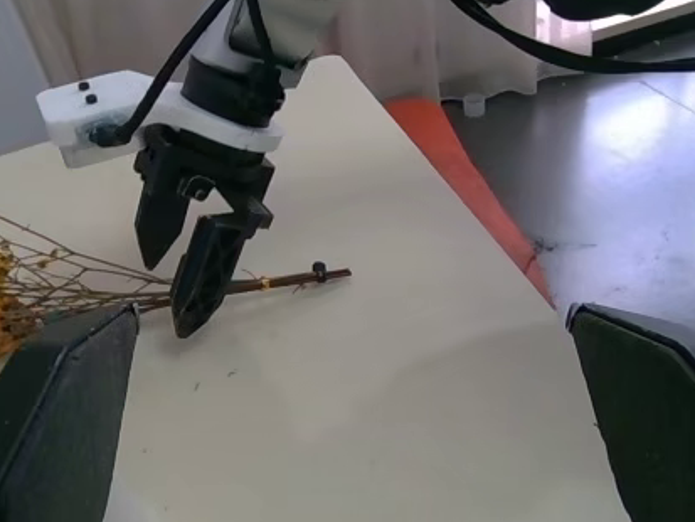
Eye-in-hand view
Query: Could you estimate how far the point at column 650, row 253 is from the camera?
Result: 144.7 centimetres.
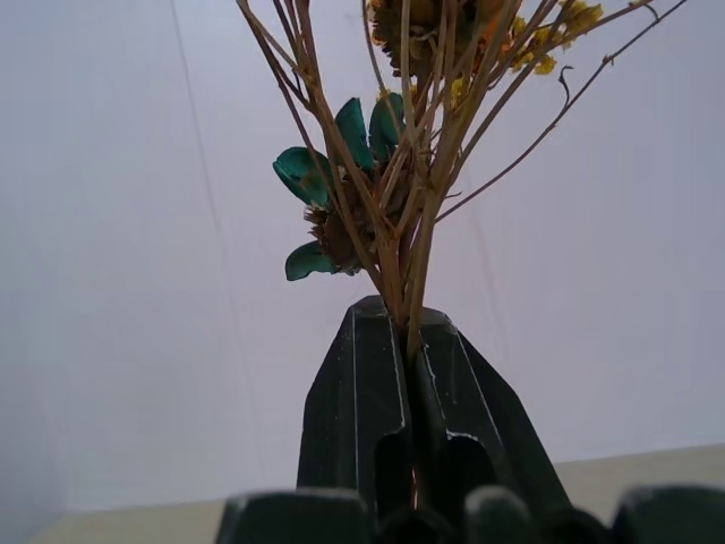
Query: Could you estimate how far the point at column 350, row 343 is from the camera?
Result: 7.4 centimetres.
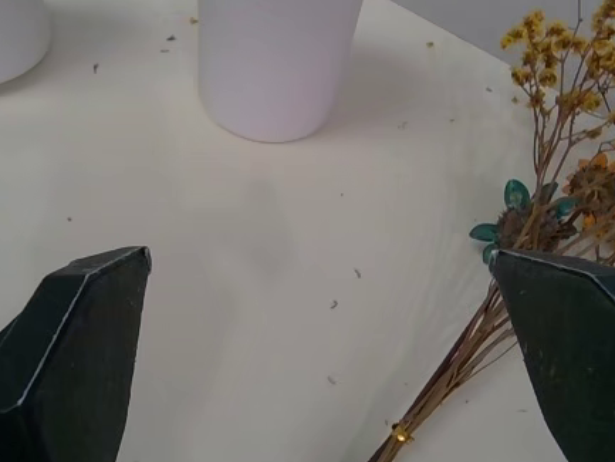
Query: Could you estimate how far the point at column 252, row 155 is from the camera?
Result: 30.2 centimetres.
